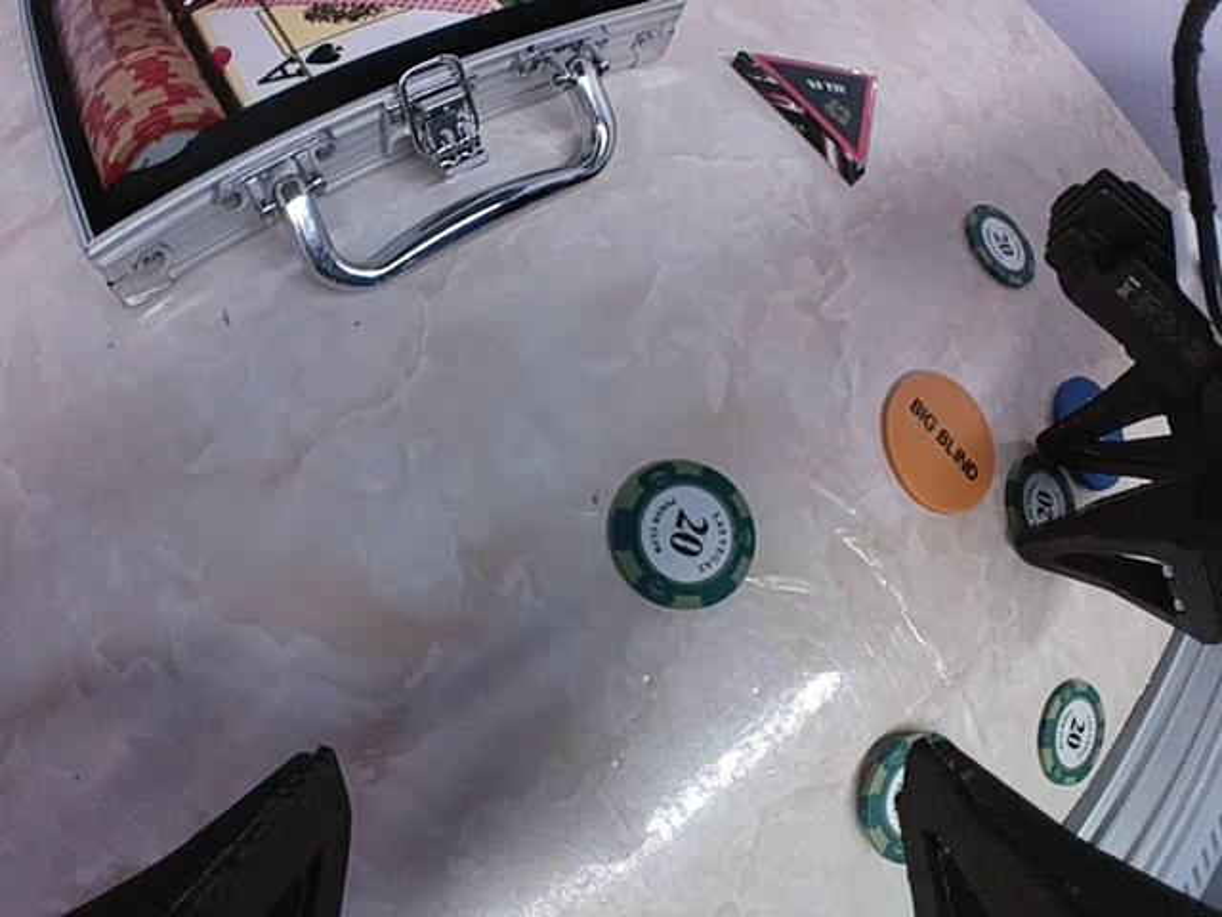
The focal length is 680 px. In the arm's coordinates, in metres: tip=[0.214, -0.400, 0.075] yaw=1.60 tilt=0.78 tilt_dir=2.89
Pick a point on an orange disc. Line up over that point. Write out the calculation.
Orange disc: at (936, 428)
Spot straight below the gripper: (548, 741)
Error right in the picture ≈ 0.128 m
Error up in the picture ≈ 0.088 m
Picture right, in the arm's axes = (cos(yaw), sin(yaw)) = (cos(1.60), sin(1.60)) = (-0.029, 1.000)
Picture up, in the arm's axes = (-sin(yaw), cos(yaw)) = (-1.000, -0.029)
Move = error right * picture right + error up * picture up = 0.128 * (-0.029, 1.000) + 0.088 * (-1.000, -0.029) = (-0.092, 0.125) m
New position = tip + move = (0.214, -0.400) + (-0.092, 0.125) = (0.122, -0.275) m
Length of the move = sqrt((-0.092)^2 + 0.125^2) = 0.155 m
Lined up already (within 0.02 m)? 0.155 >= 0.02, so no
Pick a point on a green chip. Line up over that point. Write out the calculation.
Green chip: at (680, 526)
Spot straight below the gripper: (548, 741)
Error right in the picture ≈ 0.035 m
Error up in the picture ≈ 0.055 m
Picture right, in the arm's axes = (cos(yaw), sin(yaw)) = (cos(1.60), sin(1.60)) = (-0.029, 1.000)
Picture up, in the arm's axes = (-sin(yaw), cos(yaw)) = (-1.000, -0.029)
Move = error right * picture right + error up * picture up = 0.035 * (-0.029, 1.000) + 0.055 * (-1.000, -0.029) = (-0.056, 0.033) m
New position = tip + move = (0.214, -0.400) + (-0.056, 0.033) = (0.158, -0.367) m
Length of the move = sqrt((-0.056)^2 + 0.033^2) = 0.065 m
Lined up already (within 0.02 m)? 0.065 >= 0.02, so no
